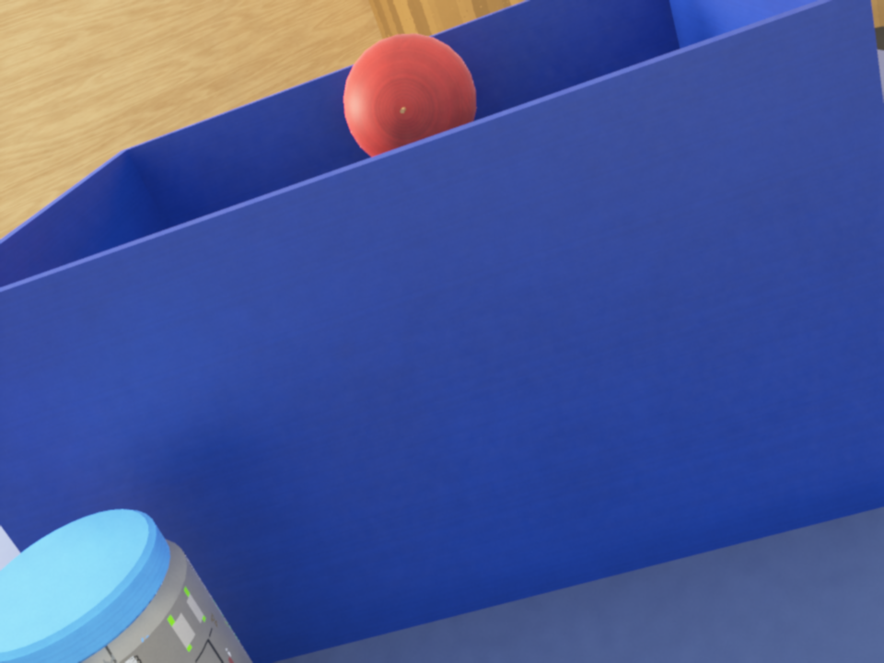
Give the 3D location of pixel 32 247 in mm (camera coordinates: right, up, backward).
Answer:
(-223, 46, -465)

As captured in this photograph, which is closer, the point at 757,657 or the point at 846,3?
the point at 846,3

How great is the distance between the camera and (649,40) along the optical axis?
570 mm

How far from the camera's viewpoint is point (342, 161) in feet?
2.00

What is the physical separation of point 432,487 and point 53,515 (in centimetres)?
17.2

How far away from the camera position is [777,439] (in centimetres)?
36.3

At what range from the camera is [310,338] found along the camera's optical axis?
344mm

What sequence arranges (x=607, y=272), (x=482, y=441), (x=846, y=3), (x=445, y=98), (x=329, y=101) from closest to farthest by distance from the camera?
(x=846, y=3), (x=607, y=272), (x=482, y=441), (x=445, y=98), (x=329, y=101)

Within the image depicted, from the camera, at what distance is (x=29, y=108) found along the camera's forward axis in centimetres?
341.5

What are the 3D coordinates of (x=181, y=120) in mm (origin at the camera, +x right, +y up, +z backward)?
(-1201, 976, -3935)

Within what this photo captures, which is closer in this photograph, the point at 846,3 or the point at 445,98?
the point at 846,3

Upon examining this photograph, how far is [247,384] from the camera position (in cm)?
35.4

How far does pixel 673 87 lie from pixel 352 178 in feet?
0.39

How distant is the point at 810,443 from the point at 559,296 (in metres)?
0.13

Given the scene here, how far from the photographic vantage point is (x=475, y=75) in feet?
1.91

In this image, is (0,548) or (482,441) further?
(0,548)

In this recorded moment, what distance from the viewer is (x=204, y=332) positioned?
0.34 metres

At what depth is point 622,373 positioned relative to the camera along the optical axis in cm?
34.9

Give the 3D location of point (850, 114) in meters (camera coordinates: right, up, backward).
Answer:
(0.145, 0.077, -0.302)

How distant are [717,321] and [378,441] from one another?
0.15 meters

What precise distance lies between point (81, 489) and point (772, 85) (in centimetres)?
32.7

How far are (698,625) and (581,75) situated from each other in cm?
37.3

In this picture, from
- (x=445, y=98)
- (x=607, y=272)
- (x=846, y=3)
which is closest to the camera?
(x=846, y=3)
